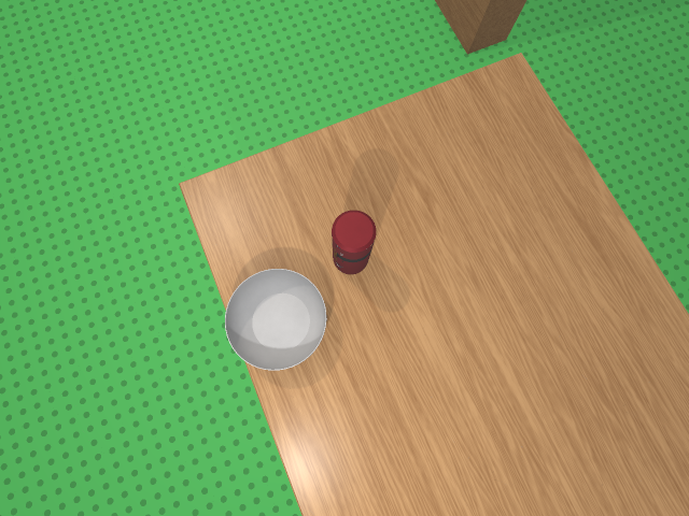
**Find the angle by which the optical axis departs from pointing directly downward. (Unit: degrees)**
14 degrees

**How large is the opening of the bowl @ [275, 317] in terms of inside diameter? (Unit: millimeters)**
130 millimetres

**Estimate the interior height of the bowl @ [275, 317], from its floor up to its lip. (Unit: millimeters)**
51 millimetres

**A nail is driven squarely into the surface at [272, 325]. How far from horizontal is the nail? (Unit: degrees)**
90 degrees

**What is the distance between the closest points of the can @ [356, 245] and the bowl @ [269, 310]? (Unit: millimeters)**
45 millimetres

